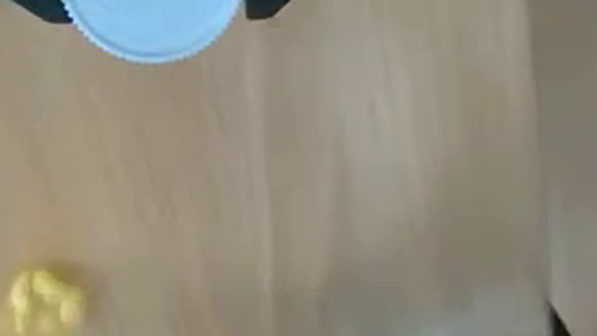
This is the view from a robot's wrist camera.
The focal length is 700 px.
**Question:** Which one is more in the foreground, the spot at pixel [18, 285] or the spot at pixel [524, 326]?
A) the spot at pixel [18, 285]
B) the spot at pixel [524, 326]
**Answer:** A)

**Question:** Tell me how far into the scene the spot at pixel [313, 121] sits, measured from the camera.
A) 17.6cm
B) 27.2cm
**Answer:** A)

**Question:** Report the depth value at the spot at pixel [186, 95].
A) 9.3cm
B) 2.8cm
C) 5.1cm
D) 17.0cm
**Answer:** D)

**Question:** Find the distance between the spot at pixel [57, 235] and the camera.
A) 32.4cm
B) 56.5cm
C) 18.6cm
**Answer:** C)

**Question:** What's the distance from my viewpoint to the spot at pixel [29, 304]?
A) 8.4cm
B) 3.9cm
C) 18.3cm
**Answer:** C)

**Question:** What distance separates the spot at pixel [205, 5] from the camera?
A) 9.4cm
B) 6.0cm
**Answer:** A)

